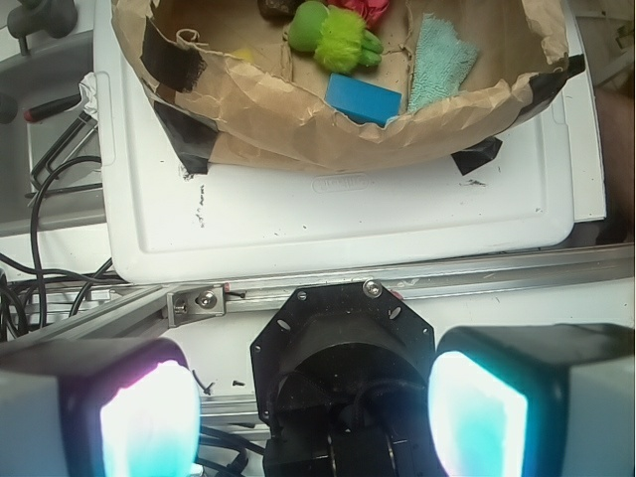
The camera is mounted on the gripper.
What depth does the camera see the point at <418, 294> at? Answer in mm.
Around 283mm.
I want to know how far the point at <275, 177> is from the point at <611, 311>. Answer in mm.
Around 339mm.
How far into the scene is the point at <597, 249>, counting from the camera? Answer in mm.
Around 278mm.
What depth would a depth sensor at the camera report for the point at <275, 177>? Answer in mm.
Around 284mm.
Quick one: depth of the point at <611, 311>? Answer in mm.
Around 282mm.
